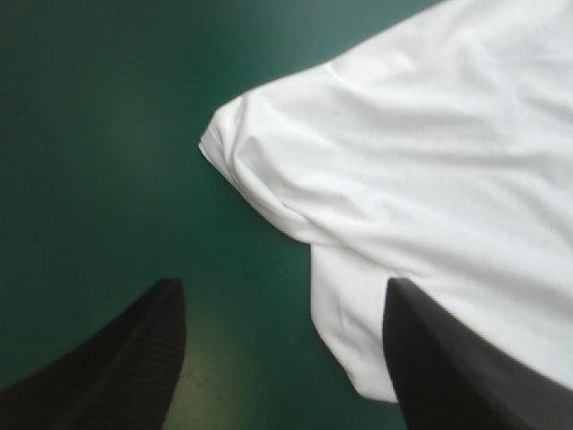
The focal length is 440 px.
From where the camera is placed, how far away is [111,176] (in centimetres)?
40.8

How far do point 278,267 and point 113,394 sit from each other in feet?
0.950

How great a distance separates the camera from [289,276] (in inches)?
14.09

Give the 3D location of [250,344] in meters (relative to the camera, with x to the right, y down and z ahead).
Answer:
(-0.026, 0.120, 0.353)

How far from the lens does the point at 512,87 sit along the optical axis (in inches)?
14.07

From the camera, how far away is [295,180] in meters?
0.362

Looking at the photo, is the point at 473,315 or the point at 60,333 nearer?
the point at 473,315

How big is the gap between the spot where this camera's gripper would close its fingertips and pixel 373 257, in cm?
20.6

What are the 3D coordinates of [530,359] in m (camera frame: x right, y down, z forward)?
(0.163, 0.110, 0.295)

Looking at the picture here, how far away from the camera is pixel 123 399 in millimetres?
79

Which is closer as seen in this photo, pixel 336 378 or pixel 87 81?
pixel 336 378

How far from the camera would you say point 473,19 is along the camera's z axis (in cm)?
36.4

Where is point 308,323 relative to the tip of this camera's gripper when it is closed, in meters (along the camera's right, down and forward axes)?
(0.018, 0.071, 0.228)

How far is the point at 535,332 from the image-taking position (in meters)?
0.296

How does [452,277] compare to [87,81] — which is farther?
[87,81]

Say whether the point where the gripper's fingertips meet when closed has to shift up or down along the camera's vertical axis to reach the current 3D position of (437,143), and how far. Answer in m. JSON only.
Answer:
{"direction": "up", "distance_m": 0.070}

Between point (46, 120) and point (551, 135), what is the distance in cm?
44.6

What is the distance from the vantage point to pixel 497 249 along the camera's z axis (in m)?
0.315

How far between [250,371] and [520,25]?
34.5 centimetres

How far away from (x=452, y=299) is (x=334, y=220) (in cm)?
9.9

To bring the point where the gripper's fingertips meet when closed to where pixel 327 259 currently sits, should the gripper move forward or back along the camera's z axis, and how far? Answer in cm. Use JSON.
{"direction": "forward", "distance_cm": 21.6}

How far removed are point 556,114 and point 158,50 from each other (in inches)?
13.80

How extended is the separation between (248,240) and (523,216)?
8.30 inches

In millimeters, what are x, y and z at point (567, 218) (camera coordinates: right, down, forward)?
(209, 19, 329)

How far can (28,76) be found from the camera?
44.9 cm
